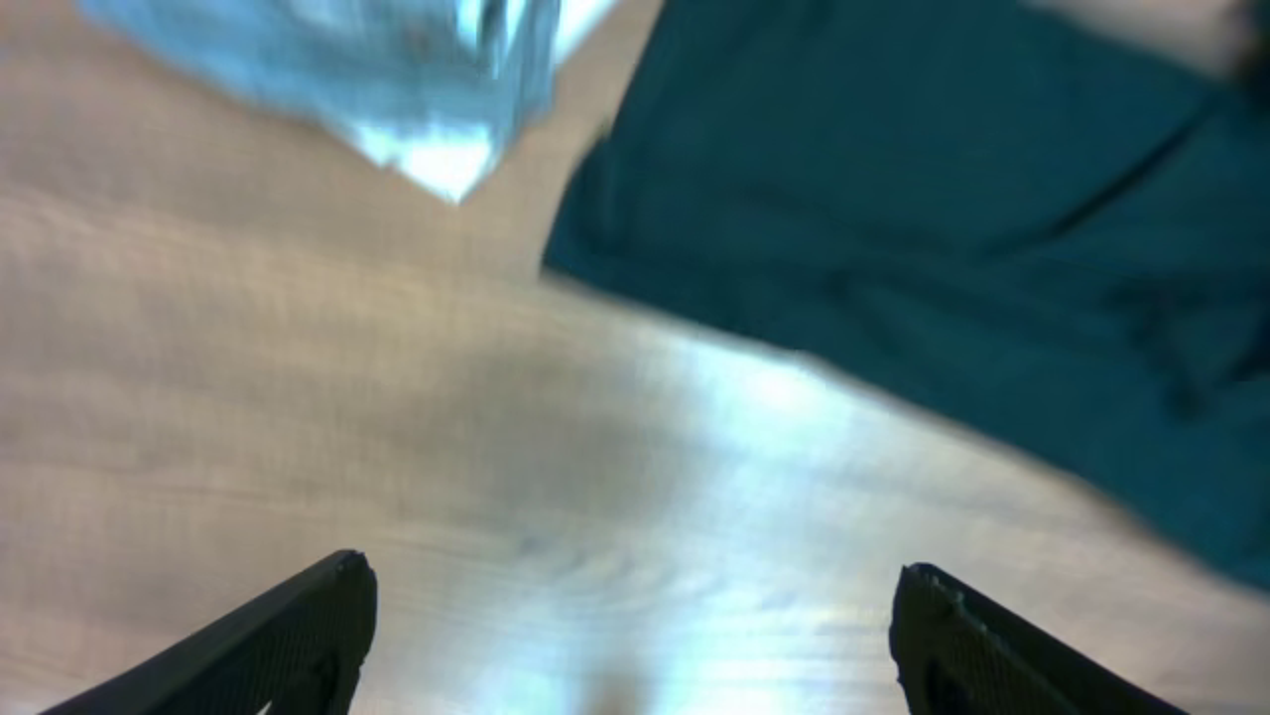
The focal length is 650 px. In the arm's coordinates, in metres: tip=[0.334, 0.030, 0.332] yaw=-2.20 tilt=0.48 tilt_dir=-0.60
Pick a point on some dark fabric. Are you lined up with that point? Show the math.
Dark fabric: pixel (919, 187)
Going straight down, the gripper lands at: (642, 422)
Error right in the image ≈ 0.184 m
Error up in the image ≈ 0.160 m
Image right, in the arm's axes = (cos(yaw), sin(yaw)) = (cos(-2.20), sin(-2.20)) = (-0.589, -0.808)
Image up, in the arm's axes = (-sin(yaw), cos(yaw)) = (0.808, -0.589)
Move = error right × image right + error up × image up = 0.184 × (-0.589, -0.808) + 0.160 × (0.808, -0.589) = (0.021, -0.243) m
Target = tip + move = (0.334, 0.030) + (0.021, -0.243) = (0.355, -0.213) m
Distance to move = √(0.021² + (-0.243)²) = 0.244 m
Lined up (within 0.02 m)? 0.244 ≥ 0.02, so no
